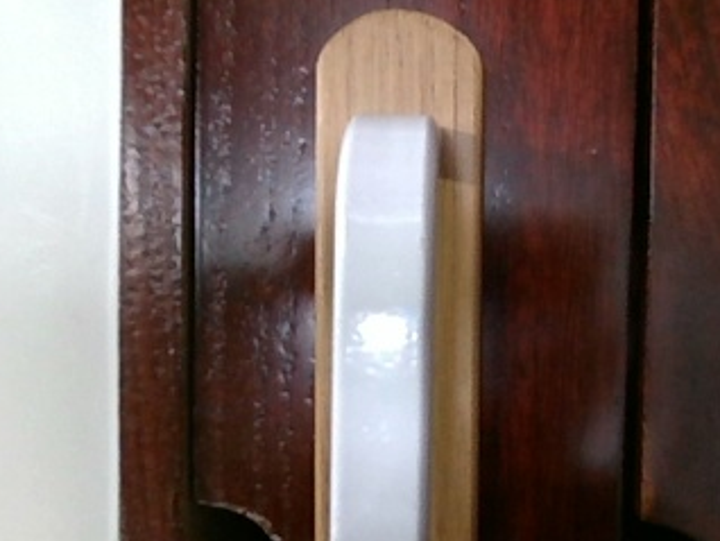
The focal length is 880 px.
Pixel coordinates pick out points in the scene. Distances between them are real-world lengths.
The spot at (639, 19) and the spot at (474, 404): distance? Roughly is fine. Reply in plain English.
Answer:
My estimate is 7 cm.
The white loop handle at (386, 399) and the spot at (352, 170): distance? Roughly is fine. Reply in plain English.
Answer:
My estimate is 3 cm.
The spot at (682, 422) and the spot at (121, 177): distance? Roughly is fine. Reply in plain English.
Answer:
My estimate is 11 cm.
The spot at (684, 453) and the spot at (376, 125): distance? Roughly is fine. Reply in plain English.
Answer:
My estimate is 8 cm.
Tell me the distance from the viewpoint to the white loop handle at (386, 399). Roughly is fine. Reply in plain English.
Answer:
Roughly 13 cm from the viewpoint.
Say which is nearer to the lens: the spot at (639, 19) or the spot at (352, 170). Reply in plain English.
Answer:
I'd say the spot at (352, 170).
What distance separates the spot at (121, 177) from the camera? Roughly is fine. Reply in plain English.
Answer:
Depth: 17 cm.
What is the depth value of the spot at (474, 404)? Roughly is fine. Reply in plain English.
Answer:
Somewhere near 15 cm.
